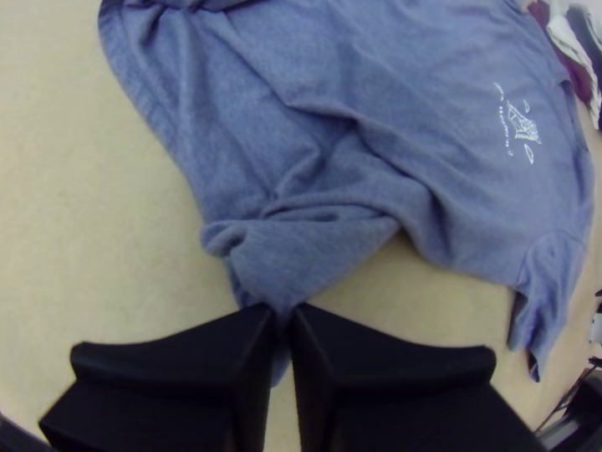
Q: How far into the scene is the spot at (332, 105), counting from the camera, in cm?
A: That's 16.7 cm.
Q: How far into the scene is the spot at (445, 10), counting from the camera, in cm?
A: That's 21.7 cm.
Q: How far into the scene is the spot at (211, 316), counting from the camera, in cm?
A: That's 15.4 cm.
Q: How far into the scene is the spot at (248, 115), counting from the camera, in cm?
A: That's 16.2 cm.
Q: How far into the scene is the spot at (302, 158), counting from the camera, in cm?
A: That's 16.3 cm.
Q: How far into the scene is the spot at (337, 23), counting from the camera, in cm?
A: That's 18.0 cm.
